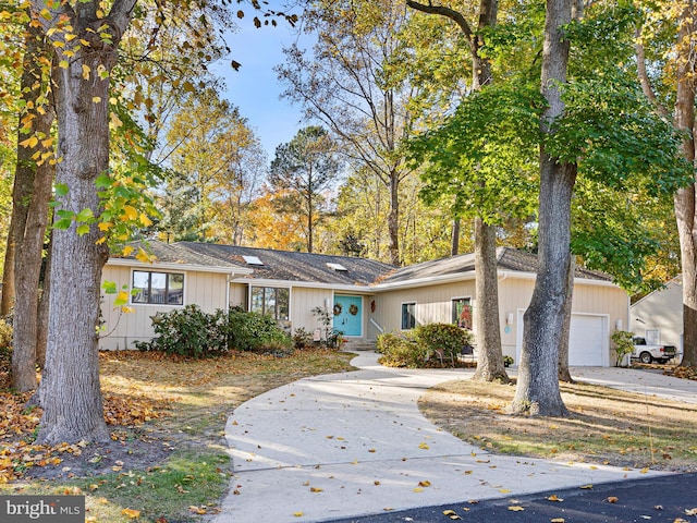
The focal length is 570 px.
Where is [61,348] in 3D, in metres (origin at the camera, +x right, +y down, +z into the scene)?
(-2.99, 0.90, 5.90)

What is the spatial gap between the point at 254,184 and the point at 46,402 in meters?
30.3

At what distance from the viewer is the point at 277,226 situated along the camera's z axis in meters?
37.0

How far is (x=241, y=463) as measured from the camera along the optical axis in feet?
18.8

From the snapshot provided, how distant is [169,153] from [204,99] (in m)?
14.5

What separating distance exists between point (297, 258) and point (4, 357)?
14730 mm

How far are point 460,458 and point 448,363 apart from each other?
995cm

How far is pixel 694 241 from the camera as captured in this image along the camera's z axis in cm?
1711

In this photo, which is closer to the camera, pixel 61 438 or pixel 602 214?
pixel 61 438

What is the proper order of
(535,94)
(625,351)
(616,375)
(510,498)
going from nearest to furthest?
(510,498) → (535,94) → (616,375) → (625,351)

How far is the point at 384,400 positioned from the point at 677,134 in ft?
20.9

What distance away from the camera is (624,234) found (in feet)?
32.6

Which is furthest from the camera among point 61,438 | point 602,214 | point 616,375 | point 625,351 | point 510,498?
point 625,351

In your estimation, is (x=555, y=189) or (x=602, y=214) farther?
(x=602, y=214)

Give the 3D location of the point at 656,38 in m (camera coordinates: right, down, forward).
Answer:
(9.63, -6.97, 17.72)

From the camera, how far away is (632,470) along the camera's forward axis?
19.4 ft

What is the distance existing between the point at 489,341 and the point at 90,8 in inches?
387

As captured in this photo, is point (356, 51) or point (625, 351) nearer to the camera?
point (625, 351)

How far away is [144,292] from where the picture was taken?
17578mm

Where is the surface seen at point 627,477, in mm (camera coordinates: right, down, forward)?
(2753, 2131, 5582)

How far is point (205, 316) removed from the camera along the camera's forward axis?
54.7 feet

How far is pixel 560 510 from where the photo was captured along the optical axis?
4492 mm

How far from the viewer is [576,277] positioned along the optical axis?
1845cm
